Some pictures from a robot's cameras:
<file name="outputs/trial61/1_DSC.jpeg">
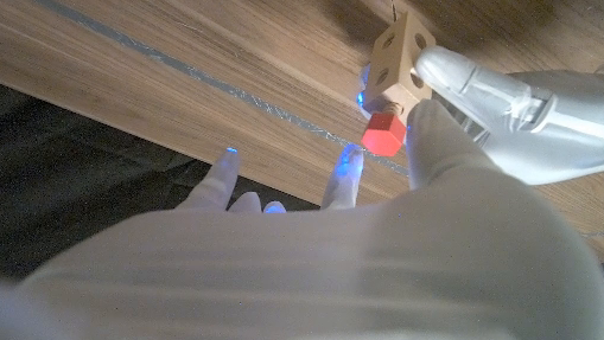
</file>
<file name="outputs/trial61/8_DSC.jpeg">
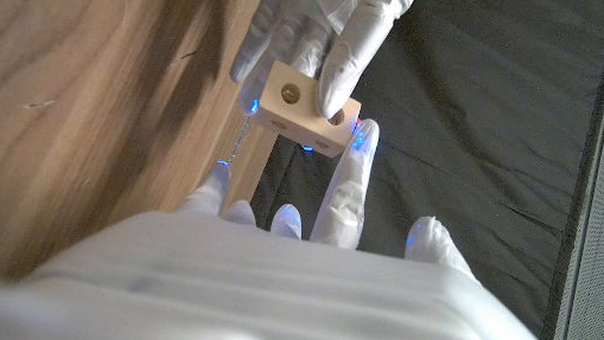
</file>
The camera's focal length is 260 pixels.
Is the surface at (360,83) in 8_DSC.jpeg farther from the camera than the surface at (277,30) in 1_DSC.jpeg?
yes
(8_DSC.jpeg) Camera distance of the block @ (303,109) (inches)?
6.5
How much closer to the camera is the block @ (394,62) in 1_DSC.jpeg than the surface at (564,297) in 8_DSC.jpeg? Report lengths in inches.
18.6
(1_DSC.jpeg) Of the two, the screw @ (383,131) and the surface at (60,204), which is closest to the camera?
screw @ (383,131)
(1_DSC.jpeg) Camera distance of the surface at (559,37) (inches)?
9.7
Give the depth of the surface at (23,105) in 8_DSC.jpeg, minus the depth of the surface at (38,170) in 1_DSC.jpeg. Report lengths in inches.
-13.8
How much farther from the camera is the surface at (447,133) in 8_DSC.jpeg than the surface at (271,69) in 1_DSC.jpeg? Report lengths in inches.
15.1
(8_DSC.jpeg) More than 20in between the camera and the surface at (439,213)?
yes
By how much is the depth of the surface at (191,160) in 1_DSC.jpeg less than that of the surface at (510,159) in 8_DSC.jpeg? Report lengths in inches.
5.3
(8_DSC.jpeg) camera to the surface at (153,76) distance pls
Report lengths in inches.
7.5
